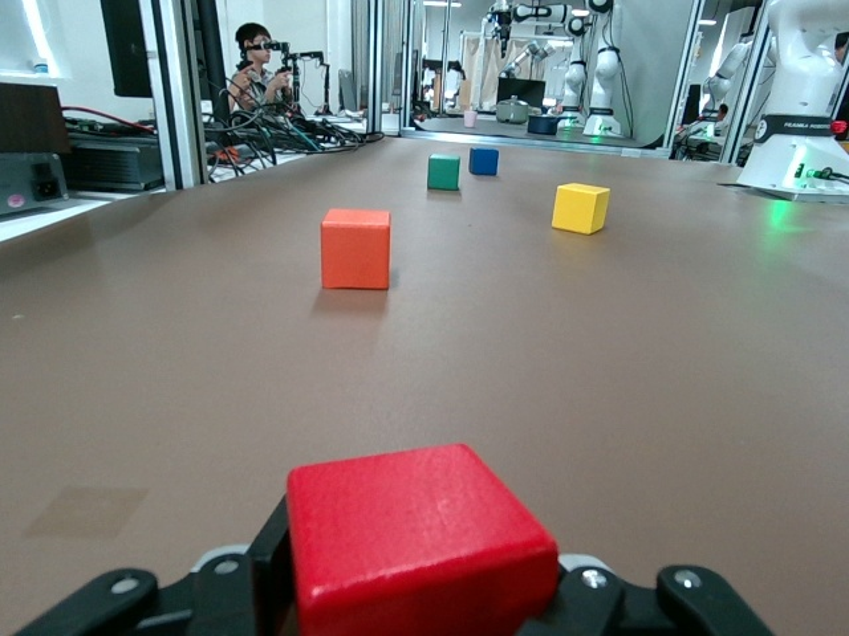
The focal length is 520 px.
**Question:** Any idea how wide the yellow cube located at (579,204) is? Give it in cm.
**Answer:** 6.0 cm.

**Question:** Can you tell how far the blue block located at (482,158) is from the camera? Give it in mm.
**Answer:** 1023 mm.

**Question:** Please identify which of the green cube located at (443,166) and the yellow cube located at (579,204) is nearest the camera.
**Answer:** The yellow cube.

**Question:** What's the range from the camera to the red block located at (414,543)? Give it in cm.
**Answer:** 9.8 cm.

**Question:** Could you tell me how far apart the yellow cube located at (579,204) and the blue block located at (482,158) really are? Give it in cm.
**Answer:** 47.8 cm.

